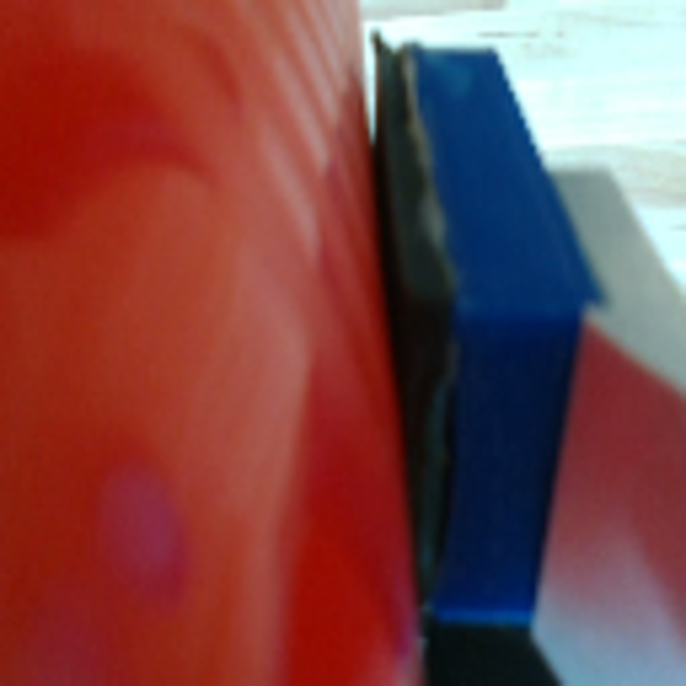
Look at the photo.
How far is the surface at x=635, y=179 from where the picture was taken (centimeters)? ~43.4 cm
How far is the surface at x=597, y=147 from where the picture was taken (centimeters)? ~42.6 cm
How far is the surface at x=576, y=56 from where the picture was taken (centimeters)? ~39.8 cm
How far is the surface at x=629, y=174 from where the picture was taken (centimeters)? ~43.3 cm
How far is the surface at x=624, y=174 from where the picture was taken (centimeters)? ~43.2 cm
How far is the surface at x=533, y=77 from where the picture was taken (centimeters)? ~40.8 cm
